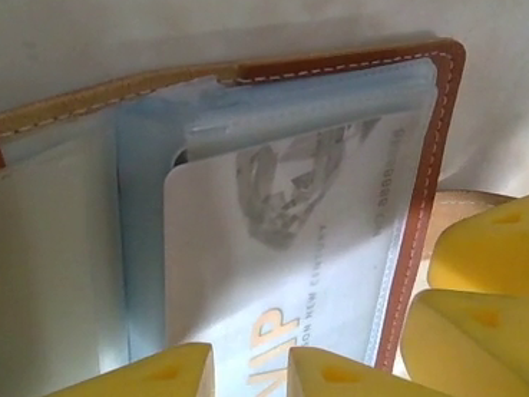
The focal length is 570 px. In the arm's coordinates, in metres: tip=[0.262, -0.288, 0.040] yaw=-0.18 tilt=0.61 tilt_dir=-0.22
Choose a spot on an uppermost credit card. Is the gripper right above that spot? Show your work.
Uppermost credit card: pixel (286, 248)
Where the gripper would land: (215, 332)
Offset right in the image ~ 0.015 m
Offset up in the image ~ 0.013 m
Image right, in the arm's axes = (cos(yaw), sin(yaw)) = (cos(-0.18), sin(-0.18)) = (0.984, -0.179)
Image up, in the arm's axes = (-sin(yaw), cos(yaw)) = (0.179, 0.984)
Move = offset right * image right + offset up * image up = 0.015 * (0.984, -0.179) + 0.013 * (0.179, 0.984) = (0.017, 0.010) m
Target = tip + move = (0.262, -0.288) + (0.017, 0.010) = (0.279, -0.278) m
Distance to move = sqrt(0.017**2 + 0.010**2) = 0.01972 m
Lined up (within 0.02 m)? 0.01972 < 0.02, so yes
